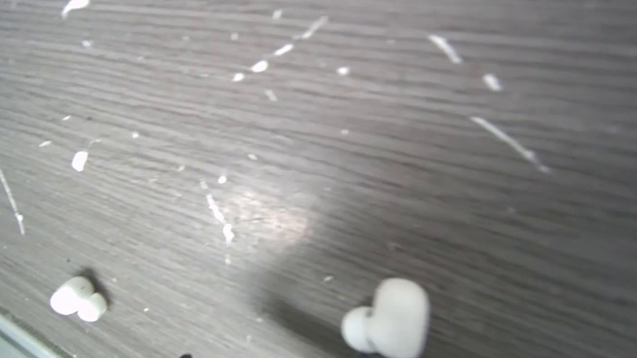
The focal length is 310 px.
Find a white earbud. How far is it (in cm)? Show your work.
Location: (387, 329)
Edge pixels: (378, 353), (397, 278)
Size in pixels = √((397 - 378)² + (353 - 278)²) = 77 px
Actual size ≈ 2.3 cm
Depth = focal length · actual size / size in pixels = 310 · 2.3 / 77 = 9.3 cm
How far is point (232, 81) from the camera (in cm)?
10.3
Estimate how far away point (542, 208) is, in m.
0.075
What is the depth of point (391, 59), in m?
0.082
